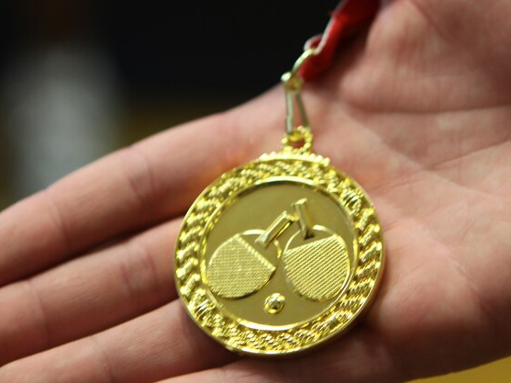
the gold medal near (279, 248) width, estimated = 5 cm
the gold medal near (279, 248) camera depth = 31 cm
the gold medal near (279, 248) len = 7 cm
